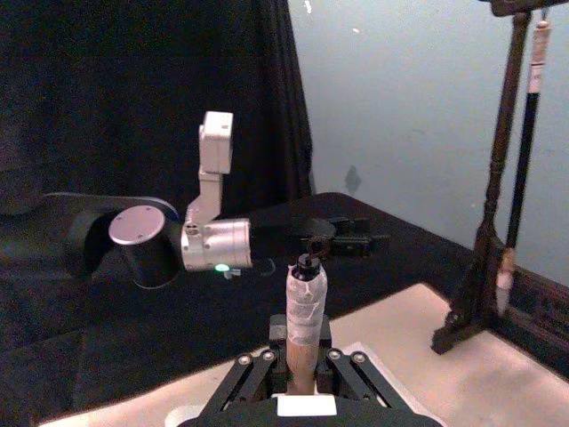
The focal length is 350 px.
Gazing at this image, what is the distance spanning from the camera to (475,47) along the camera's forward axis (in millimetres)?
487

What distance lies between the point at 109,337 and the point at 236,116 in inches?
24.47

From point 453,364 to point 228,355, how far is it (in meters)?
0.257

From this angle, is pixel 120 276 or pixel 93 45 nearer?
pixel 120 276

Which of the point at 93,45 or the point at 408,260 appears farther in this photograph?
the point at 93,45

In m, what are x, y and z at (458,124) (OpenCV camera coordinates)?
(0.277, -0.140, 0.548)

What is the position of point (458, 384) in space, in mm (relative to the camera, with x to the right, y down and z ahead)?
(176, 171, 348)

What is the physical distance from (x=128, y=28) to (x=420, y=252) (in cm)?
75.5

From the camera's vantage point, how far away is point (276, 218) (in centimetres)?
82.1

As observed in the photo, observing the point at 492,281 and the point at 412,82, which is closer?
the point at 492,281

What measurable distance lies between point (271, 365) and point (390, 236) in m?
0.566

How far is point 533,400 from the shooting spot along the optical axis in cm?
32.2

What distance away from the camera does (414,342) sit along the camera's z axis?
1.334 feet

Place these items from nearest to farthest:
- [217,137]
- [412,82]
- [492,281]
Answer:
[217,137]
[492,281]
[412,82]

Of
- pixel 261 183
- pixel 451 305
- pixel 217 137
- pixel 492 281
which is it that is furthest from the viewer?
pixel 261 183

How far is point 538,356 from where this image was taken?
0.364 metres

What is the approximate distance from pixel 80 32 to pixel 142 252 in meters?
0.606

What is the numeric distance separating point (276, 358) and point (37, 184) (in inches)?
31.46

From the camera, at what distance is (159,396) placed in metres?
0.382

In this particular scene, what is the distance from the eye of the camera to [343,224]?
43.7 centimetres

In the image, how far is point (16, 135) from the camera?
0.699 metres

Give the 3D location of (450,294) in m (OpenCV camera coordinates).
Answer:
(0.230, 0.110, 0.477)

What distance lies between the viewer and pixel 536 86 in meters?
0.270
